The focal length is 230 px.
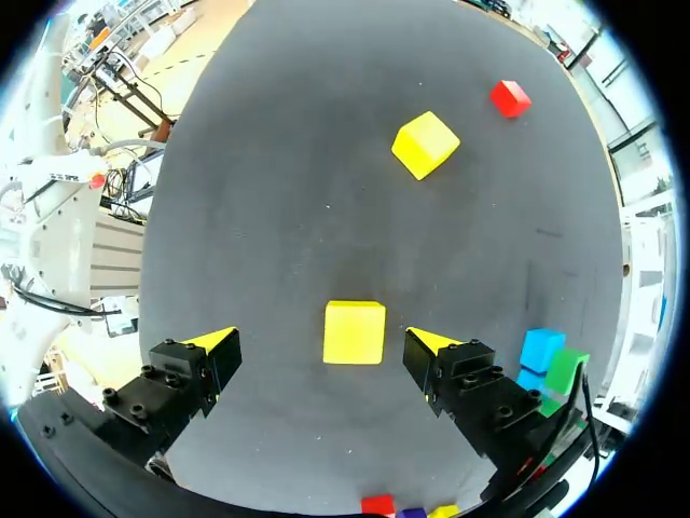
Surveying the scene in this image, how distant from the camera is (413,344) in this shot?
0.095 meters

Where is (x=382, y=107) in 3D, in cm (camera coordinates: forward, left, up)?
(14.7, -3.9, 11.1)

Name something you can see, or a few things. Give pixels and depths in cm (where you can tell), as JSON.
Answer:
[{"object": "blue cube", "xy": [542, 348]}, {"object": "green cube", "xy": [566, 370]}, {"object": "yellow cube", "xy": [355, 331], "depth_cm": 10.5}]

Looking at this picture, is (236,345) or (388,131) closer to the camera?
(236,345)

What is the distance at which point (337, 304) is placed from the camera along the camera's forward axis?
0.374 ft

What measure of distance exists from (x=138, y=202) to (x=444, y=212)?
36.73 inches

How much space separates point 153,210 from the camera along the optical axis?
0.150 meters

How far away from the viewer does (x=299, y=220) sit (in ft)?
0.465

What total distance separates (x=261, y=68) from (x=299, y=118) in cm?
8.6

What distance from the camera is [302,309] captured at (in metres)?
0.137

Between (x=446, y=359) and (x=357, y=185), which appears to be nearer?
(x=446, y=359)

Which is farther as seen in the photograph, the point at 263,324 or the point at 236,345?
the point at 263,324

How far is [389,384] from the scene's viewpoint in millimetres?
128

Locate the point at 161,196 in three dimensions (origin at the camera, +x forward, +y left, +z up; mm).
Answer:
(151, 144, 47)

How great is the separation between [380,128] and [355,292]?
0.116 m

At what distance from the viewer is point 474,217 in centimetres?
13.6

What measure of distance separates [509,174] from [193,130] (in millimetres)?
274

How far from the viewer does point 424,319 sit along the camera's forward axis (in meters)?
0.132
